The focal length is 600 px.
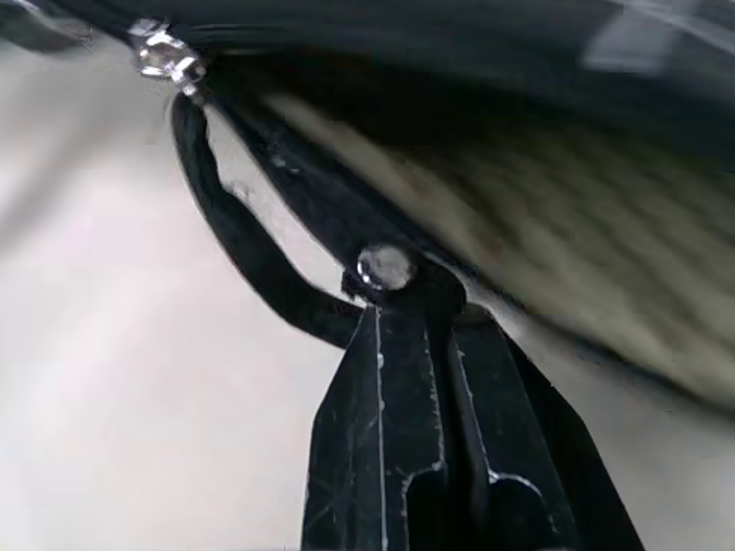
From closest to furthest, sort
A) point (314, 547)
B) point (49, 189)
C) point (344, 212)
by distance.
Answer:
point (314, 547)
point (344, 212)
point (49, 189)

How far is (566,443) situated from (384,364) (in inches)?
0.85

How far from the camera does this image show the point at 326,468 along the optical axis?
0.208 feet

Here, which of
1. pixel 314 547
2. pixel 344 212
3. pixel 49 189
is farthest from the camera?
pixel 49 189

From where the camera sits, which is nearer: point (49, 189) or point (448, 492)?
point (448, 492)

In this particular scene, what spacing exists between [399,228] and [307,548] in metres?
0.050

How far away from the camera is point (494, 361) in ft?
0.237

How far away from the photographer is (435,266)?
8.6cm

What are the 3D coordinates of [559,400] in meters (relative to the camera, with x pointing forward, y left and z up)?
(0.070, -0.022, -0.015)

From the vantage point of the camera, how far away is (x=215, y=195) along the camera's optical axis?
11.0 centimetres

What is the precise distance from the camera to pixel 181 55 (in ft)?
0.325

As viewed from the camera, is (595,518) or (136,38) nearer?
(595,518)

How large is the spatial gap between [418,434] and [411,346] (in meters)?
0.013

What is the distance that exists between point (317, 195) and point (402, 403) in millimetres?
43

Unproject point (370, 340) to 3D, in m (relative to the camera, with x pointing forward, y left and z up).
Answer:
(0.074, 0.000, -0.008)

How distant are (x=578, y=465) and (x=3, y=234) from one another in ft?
0.551

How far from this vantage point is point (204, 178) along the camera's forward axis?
111mm

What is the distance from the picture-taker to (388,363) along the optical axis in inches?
2.73

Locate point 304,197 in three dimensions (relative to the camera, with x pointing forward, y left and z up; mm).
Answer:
(98, 10, 13)

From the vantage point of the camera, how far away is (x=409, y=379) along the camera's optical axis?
2.66 inches

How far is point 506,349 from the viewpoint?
0.075 m

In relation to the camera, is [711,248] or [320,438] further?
[711,248]
